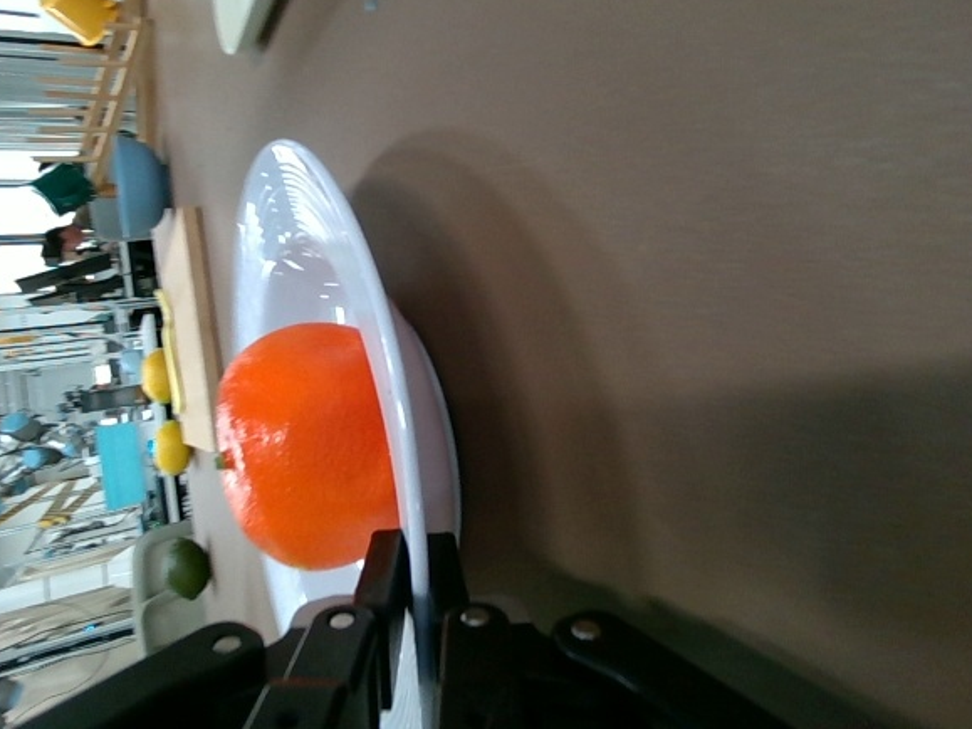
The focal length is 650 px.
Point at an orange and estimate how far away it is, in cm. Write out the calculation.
Pixel: (299, 422)
Edge pixels: (278, 330), (326, 567)
Apparent span = √((326 - 278)² + (567 - 330)²) = 242 px
Physical span ≈ 6.9 cm
Depth = focal length · physical span / apparent span = 650 · 6.9 / 242 = 18.5 cm
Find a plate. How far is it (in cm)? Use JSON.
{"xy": [303, 259], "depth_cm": 23.9}
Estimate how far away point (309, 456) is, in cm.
16.9
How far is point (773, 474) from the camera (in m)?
0.102
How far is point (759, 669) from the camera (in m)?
0.108
